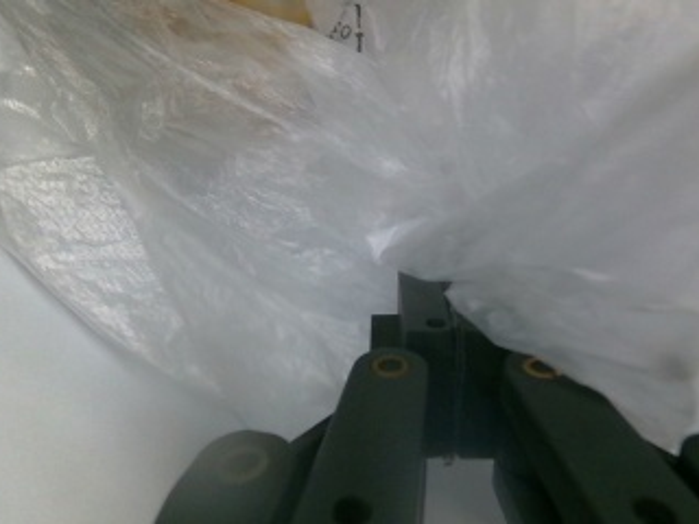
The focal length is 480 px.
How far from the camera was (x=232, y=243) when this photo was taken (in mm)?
127

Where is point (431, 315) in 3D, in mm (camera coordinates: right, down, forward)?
(14, 9, 81)

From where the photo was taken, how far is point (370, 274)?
0.379ft

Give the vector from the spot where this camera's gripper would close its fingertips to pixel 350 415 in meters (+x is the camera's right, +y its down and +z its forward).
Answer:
(-0.019, 0.013, -0.051)

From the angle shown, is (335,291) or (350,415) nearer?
(350,415)

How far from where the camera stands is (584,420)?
5.7 cm

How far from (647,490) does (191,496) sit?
4.7 cm

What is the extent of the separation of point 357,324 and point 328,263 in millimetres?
18

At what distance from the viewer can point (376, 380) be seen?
0.219ft

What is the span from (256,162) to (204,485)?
0.332ft

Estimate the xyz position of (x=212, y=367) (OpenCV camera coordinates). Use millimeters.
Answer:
(-30, 24, 109)

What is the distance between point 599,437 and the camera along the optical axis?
5.4 cm

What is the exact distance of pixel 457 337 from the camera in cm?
7.8

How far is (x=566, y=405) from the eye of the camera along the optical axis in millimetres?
61

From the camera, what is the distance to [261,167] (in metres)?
0.138

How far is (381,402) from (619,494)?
0.095 ft

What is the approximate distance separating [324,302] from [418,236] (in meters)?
0.028

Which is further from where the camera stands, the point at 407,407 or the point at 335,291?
the point at 335,291

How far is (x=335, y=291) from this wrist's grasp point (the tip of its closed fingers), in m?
0.024

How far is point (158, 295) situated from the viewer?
0.120m

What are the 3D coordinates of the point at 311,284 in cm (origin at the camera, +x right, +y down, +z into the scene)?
(-0.9, 0.6, 11.9)
